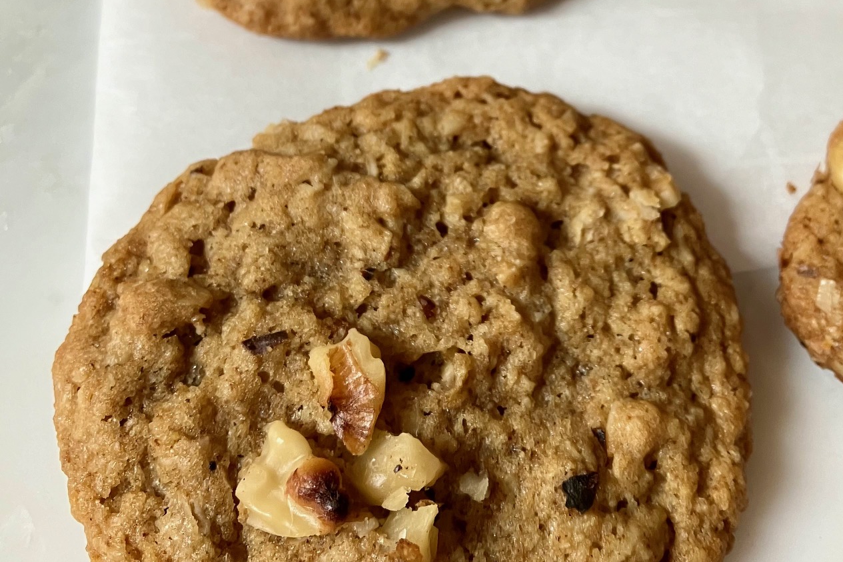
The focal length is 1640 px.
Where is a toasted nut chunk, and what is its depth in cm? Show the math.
Position in the image: (351, 387)
Endpoints: (347, 333), (360, 453)
Span in pixels = sqrt((360 - 347)^2 + (453 - 333)^2) = 121 px
Real span ≈ 1.4 cm
Distance = focal length * real span / span in pixels = 1640 * 1.4 / 121 = 19.0 cm
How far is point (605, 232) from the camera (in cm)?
20.5
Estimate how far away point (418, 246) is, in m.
0.200
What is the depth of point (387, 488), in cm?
18.2
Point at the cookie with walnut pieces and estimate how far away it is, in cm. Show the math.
Position in the image: (414, 406)
Endpoints: (59, 443), (742, 373)
Span in pixels = sqrt((742 - 59)^2 + (443 - 373)^2) = 687 px
Real span ≈ 7.9 cm
Distance = focal length * real span / span in pixels = 1640 * 7.9 / 687 = 18.9 cm
